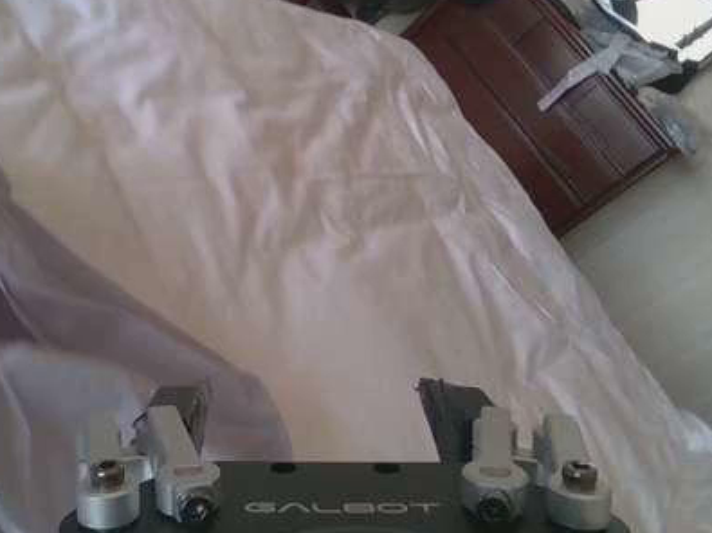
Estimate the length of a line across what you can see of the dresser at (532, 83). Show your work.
True span ≈ 100.4 cm
Edge pixels: (474, 8), (617, 193)
Span in pixels = √((617 - 474)² + (193 - 8)²) = 234 px
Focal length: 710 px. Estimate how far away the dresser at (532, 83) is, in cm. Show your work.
Depth = focal length × true span / span in pixels = 710 × 100.4 / 234 = 304.6 cm
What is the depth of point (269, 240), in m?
0.733
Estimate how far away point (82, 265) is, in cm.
44.8
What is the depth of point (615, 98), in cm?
280.9
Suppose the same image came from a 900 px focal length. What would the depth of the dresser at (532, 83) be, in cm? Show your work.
Depth = focal length × true span / span in pixels = 900 × 100.4 / 234 = 386.2 cm
